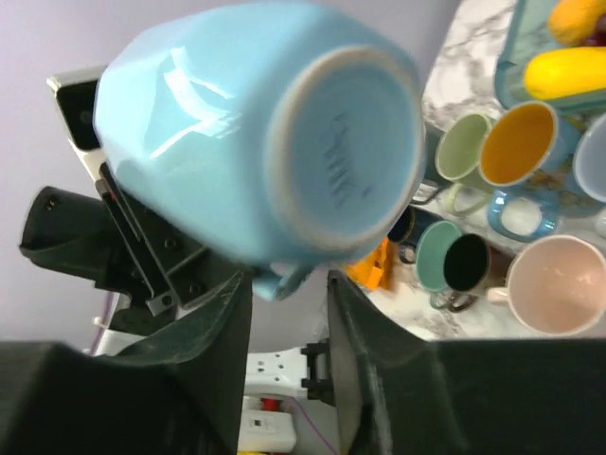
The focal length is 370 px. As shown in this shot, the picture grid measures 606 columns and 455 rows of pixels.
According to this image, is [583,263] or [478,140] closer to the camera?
[583,263]

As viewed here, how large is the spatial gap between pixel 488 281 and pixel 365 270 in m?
0.295

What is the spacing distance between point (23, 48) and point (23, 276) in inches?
15.14

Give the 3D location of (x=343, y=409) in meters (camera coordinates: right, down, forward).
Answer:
(0.010, 0.046, 0.094)

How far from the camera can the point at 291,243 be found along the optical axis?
3.29 inches

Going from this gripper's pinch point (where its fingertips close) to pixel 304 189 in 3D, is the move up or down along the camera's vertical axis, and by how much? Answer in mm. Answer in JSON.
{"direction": "up", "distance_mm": 28}

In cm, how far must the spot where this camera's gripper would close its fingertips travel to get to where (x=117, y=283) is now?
21.5

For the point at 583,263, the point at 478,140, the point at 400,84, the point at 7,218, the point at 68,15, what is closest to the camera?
the point at 400,84

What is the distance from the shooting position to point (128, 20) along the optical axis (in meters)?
0.591

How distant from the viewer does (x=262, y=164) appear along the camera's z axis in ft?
0.248

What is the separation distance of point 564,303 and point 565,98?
0.643 feet

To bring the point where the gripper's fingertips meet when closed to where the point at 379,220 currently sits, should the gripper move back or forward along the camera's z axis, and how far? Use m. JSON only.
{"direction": "back", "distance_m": 0.049}

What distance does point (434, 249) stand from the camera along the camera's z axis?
524mm

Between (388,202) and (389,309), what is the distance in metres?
0.582

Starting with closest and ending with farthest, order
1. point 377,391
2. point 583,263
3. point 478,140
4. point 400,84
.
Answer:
1. point 377,391
2. point 400,84
3. point 583,263
4. point 478,140

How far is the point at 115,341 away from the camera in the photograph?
35.4 centimetres

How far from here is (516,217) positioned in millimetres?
465

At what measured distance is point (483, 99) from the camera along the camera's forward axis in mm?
575

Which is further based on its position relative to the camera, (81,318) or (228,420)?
(81,318)

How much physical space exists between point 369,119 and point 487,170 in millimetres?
344

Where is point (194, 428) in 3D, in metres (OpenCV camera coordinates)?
(-0.022, 0.039, 0.071)

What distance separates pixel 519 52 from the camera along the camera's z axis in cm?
44.3

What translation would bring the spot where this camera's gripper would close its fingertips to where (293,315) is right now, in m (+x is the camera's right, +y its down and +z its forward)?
(-0.023, 0.179, 0.716)

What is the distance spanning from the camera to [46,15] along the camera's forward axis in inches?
22.06

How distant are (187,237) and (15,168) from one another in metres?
0.587

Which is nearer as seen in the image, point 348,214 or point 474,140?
point 348,214

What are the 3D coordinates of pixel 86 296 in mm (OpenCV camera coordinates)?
(-422, 128, 710)
